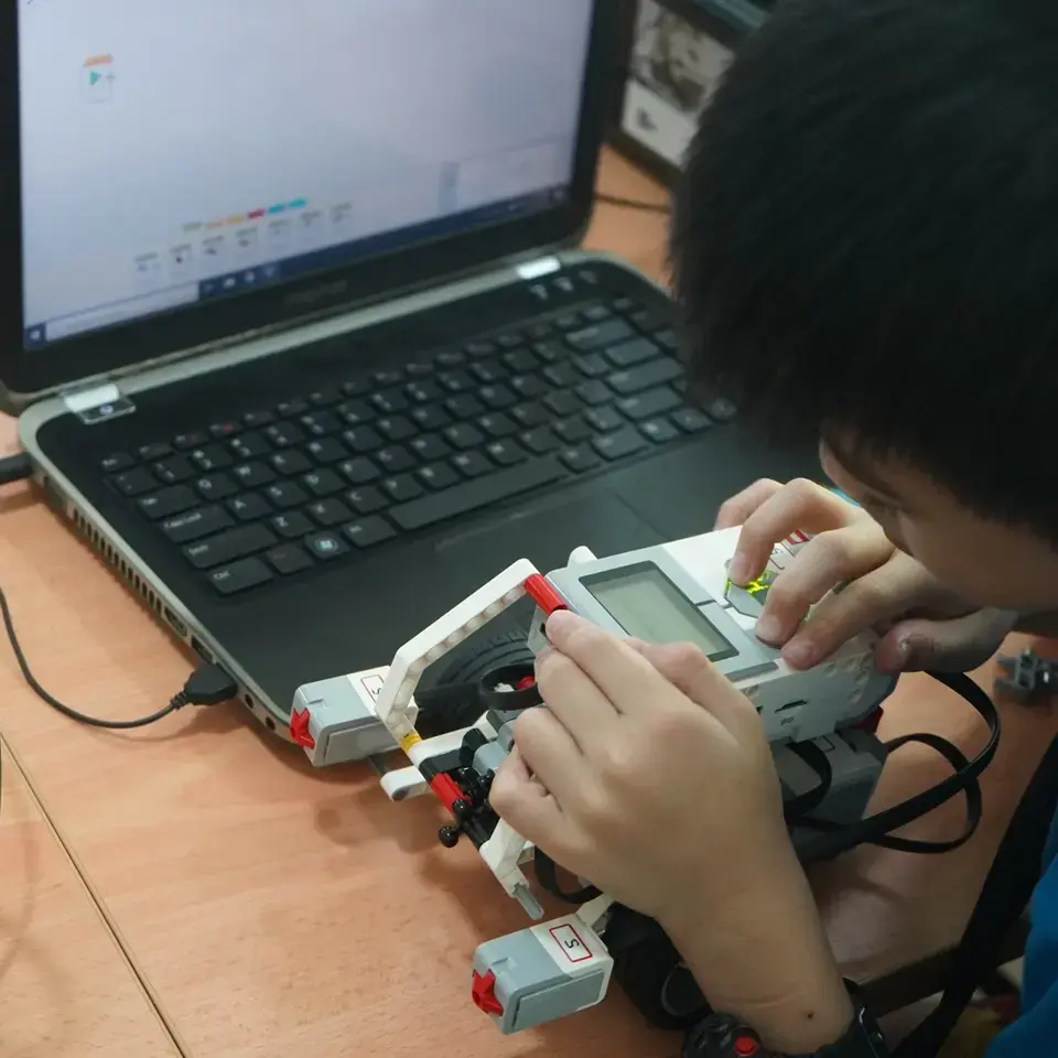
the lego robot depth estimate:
0.92 meters
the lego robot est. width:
0.19 meters
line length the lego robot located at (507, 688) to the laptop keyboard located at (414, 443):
0.19 meters
